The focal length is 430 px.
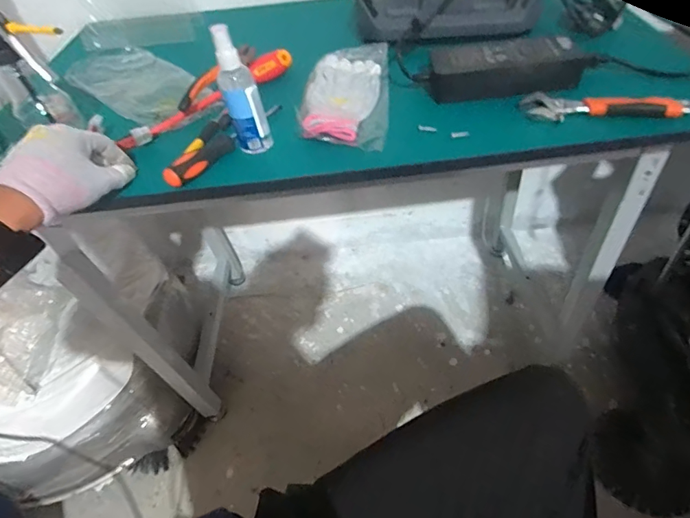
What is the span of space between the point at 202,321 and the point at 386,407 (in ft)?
1.652

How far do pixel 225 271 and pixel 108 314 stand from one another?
0.405 meters

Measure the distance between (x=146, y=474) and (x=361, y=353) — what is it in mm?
558

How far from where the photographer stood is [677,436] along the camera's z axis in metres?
0.771

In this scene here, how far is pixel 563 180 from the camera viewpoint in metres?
1.302

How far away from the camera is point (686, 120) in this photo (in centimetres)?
44.3

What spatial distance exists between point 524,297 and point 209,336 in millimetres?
846

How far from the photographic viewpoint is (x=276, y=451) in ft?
3.414

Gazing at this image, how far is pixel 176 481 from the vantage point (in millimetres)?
994

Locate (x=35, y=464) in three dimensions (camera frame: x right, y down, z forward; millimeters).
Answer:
(-593, 396, 888)

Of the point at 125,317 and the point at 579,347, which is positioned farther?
the point at 579,347

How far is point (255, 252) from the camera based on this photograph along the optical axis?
138.6 centimetres

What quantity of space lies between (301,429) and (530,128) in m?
0.872

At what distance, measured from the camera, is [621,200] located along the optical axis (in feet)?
1.929

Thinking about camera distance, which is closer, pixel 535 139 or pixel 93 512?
pixel 535 139

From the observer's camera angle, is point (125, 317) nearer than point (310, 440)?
Yes

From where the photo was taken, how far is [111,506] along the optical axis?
3.300 feet

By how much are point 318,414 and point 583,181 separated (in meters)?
1.015

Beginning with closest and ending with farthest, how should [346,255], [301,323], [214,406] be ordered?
[214,406], [301,323], [346,255]

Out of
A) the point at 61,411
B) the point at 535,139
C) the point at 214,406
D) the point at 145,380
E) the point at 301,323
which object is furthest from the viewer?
the point at 301,323

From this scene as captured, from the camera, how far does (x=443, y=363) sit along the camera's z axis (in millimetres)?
1070

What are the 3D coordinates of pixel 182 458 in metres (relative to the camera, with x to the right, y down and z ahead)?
(-0.373, 0.465, 1.041)

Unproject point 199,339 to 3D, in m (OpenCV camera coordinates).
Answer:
(-0.351, 0.195, 1.086)
